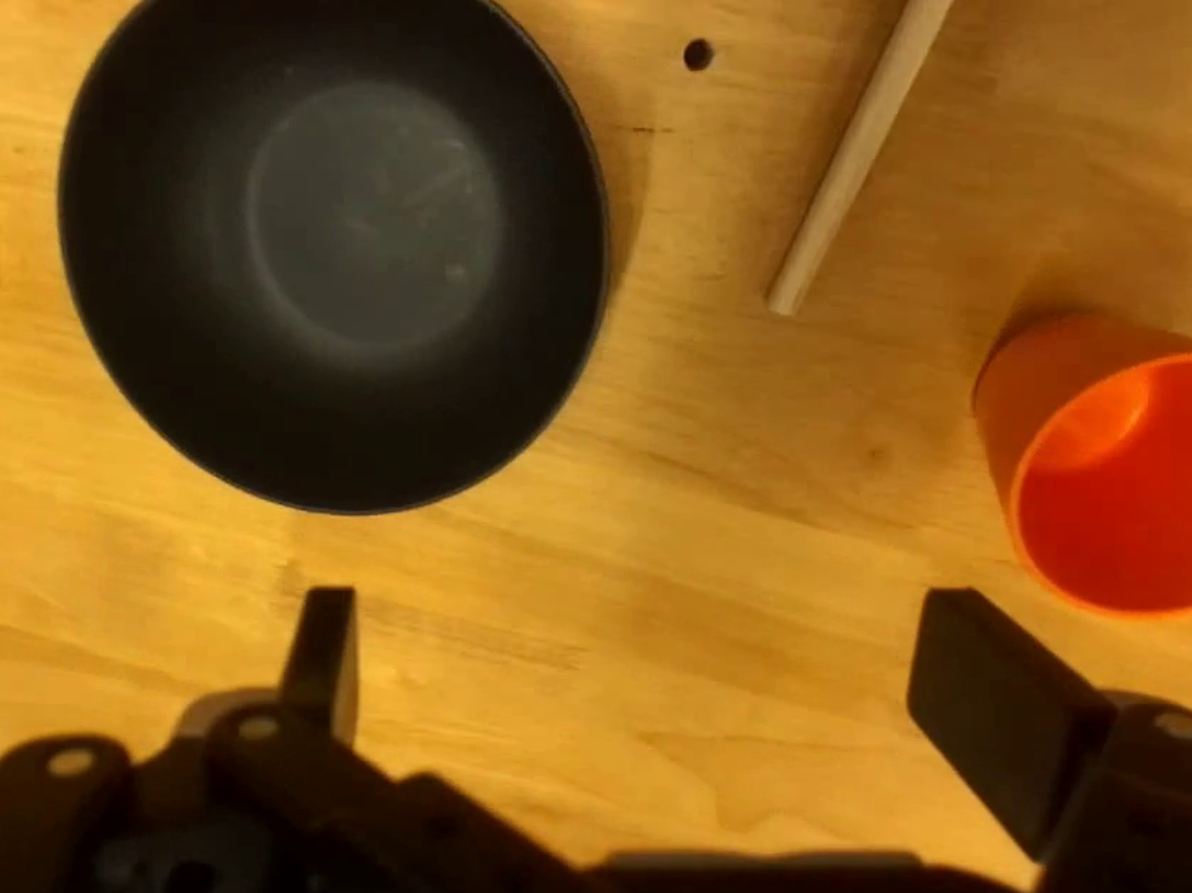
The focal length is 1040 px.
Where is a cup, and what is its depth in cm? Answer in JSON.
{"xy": [1154, 435], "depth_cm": 34.7}
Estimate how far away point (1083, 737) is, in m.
0.122
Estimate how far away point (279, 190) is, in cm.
37.4
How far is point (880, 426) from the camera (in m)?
0.374
